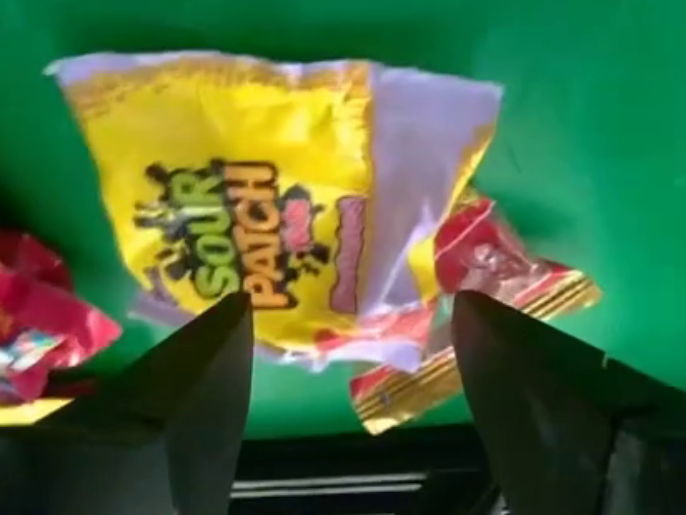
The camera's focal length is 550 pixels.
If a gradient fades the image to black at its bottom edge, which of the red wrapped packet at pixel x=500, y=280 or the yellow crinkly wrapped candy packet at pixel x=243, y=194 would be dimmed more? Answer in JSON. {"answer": "the red wrapped packet"}
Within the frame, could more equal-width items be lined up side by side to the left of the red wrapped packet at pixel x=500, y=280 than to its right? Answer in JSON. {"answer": "yes"}
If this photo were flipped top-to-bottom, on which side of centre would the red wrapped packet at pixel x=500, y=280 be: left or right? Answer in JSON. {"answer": "right"}
